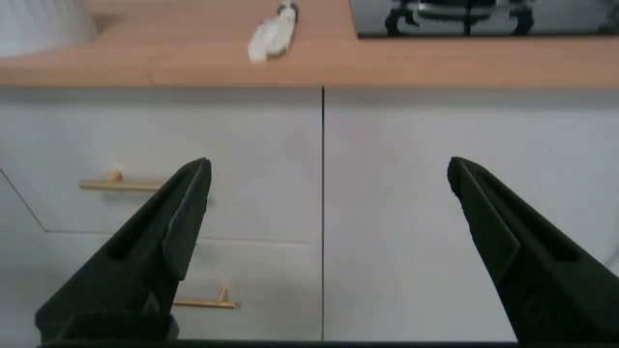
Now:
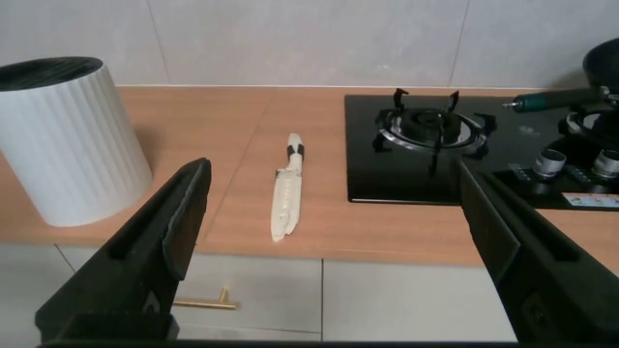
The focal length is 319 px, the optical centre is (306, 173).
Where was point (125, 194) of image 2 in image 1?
[36, 23]
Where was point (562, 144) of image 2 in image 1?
out of view
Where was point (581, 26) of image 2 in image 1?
out of view
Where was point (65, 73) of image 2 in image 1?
out of view
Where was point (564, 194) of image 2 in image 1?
out of view
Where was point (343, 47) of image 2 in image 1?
out of view
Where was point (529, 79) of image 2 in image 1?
out of view
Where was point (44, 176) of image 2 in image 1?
out of view
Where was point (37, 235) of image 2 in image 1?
out of view
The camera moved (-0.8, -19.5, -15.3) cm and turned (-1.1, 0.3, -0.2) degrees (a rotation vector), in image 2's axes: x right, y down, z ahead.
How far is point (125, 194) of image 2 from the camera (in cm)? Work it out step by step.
In image 1: (36, 23)
Lens distortion: small
Corrected for the turn = (36, 23) rotated by (1.1, -0.3, 0.2) degrees = (31, 14)
Disparity in y = 14 - 194 = -180 px
Pixels from centre = 14 - 173 = -159 px
Depth = (focal length * move down - pixels from centre * move ahead) / disparity = (319 * (-19.5) - (-159) * (-15.3)) / (-180) = (-6220.5 - 2432.7) / (-180) = -8653.2 / (-180) = 48.1 cm
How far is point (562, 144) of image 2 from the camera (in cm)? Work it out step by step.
In image 1: out of view, so can't triangulate
Depth: about 58.8 cm
